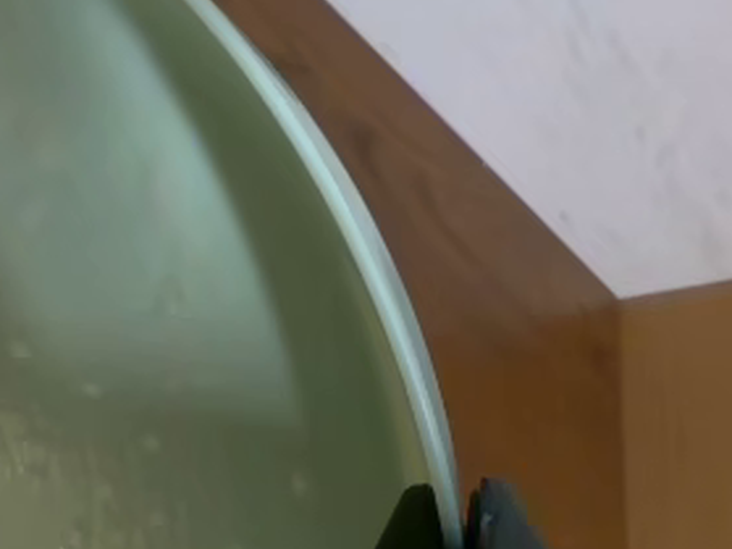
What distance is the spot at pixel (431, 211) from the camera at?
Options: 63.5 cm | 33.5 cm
63.5 cm

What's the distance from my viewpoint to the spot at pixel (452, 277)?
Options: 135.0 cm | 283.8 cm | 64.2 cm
64.2 cm

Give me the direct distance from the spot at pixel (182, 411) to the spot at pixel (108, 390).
1.0 cm

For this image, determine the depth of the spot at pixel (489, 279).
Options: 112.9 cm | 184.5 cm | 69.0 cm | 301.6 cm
69.0 cm

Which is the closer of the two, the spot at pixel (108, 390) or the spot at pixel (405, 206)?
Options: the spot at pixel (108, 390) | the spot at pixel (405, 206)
the spot at pixel (108, 390)

